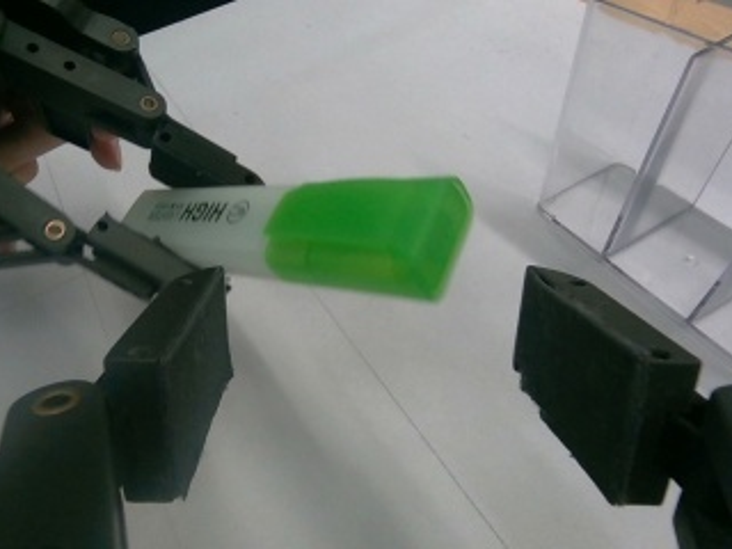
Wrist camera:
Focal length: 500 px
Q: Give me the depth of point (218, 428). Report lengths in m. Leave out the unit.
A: 0.192
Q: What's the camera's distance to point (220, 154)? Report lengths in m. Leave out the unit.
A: 0.152
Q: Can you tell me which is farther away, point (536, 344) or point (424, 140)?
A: point (424, 140)
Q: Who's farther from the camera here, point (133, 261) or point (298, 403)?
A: point (298, 403)
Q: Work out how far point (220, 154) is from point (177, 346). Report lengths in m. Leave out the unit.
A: 0.098
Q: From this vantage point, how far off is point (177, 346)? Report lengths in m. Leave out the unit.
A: 0.068
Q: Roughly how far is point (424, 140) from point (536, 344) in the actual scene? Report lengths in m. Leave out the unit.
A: 0.214
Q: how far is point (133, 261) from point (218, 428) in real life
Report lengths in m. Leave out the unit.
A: 0.090
